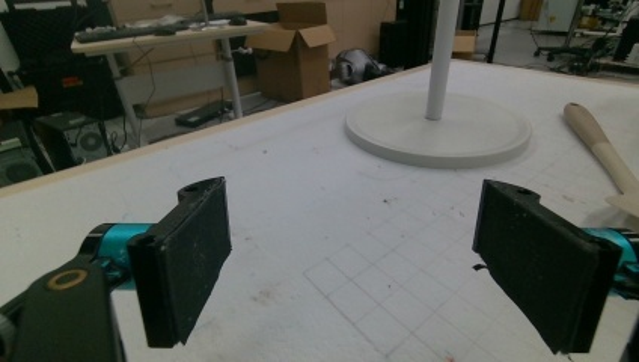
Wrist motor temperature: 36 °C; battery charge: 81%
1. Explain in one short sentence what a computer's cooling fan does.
It moves air through the computer to carry heat away from its parts.
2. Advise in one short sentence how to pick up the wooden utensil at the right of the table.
Grip it firmly around the middle of its handle and lift it gently.
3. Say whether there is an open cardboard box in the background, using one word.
Yes
4. Depth comparison between the point at [51, 260] and the point at [377, 119]: which is farther? Reply in plain English.
The point at [377, 119] is further.
5. Let me know whether the point at [180, 294] is farther from the camera than 10 cm. Reply YES or NO.
NO
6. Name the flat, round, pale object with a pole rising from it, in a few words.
The base of a stand
7. Range to the point at [83, 273]? Reply in plain English.
About 6.1 cm from the camera.
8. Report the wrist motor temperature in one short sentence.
The wrist motor temperature is 36 °C.
9. Camera-to-handle near [599, 142] range? Reply in plain English.
It's about 31.7 cm away.
